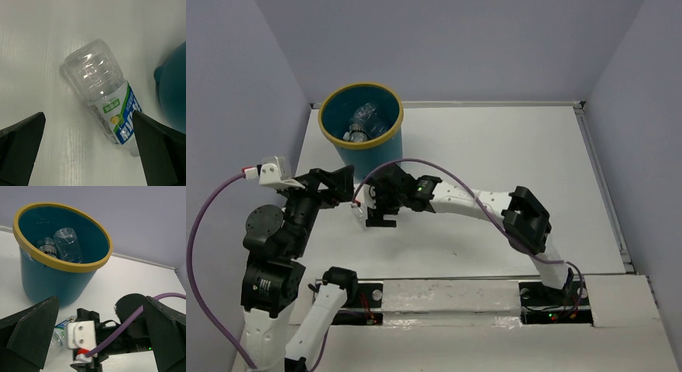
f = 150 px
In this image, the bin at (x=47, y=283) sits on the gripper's left.
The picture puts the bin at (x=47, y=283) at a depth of 377 millimeters.
